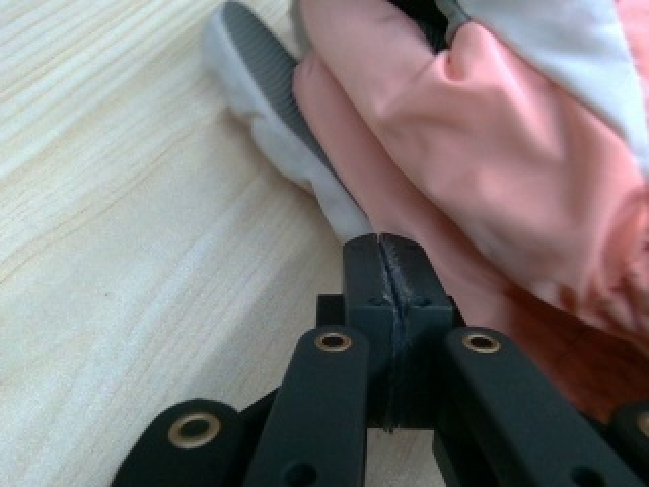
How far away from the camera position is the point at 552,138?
0.085 metres

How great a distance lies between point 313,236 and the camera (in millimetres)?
143

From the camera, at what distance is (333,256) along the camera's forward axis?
141 mm

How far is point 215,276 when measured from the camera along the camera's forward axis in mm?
133

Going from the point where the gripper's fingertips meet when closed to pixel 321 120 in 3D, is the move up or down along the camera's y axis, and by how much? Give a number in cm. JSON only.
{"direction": "up", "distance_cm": 3.9}

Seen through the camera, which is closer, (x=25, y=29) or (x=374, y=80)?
(x=374, y=80)

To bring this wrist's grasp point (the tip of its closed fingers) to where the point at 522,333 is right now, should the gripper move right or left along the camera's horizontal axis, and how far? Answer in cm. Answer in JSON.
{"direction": "right", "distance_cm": 3.0}

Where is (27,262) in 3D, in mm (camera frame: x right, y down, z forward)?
(-84, 5, 127)

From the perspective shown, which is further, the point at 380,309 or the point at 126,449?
the point at 126,449

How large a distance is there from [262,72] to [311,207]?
4.5 cm

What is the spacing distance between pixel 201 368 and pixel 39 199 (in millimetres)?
73

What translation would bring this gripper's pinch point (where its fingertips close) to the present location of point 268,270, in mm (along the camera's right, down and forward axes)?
(-31, 1, 23)

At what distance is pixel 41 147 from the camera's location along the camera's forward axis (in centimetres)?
14.5

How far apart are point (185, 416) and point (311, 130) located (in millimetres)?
85

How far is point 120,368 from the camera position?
11.8cm

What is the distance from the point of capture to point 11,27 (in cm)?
16.6

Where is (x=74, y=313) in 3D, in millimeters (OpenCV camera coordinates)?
(-69, 19, 123)

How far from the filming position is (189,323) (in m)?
0.126

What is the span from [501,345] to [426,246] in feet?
0.116

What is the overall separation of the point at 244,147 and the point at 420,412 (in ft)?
0.360

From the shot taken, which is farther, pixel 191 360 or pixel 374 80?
pixel 191 360

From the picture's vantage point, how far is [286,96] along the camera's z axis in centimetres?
12.8

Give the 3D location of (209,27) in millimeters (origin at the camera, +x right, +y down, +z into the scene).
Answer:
(-35, -66, 136)

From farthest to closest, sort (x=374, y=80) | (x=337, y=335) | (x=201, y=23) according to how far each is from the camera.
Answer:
(x=201, y=23)
(x=374, y=80)
(x=337, y=335)

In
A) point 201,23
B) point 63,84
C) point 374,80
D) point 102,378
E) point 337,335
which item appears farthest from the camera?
point 201,23

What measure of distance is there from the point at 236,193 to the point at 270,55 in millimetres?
45

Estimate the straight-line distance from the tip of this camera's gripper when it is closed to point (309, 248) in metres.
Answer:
0.034
